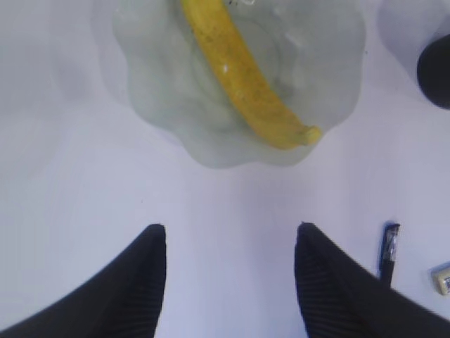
If a person described the banana at column 222, row 45 as being to the left of the pen at column 391, row 230 here, did they make an error?

no

If the banana at column 222, row 45 were stacked directly on top of the pen at column 391, row 230, which way would the banana at column 222, row 45 have to shift sideways in the image: right or left?

right

Which image direction, right or left, takes a centred tool toward the plate at column 305, row 44?

right

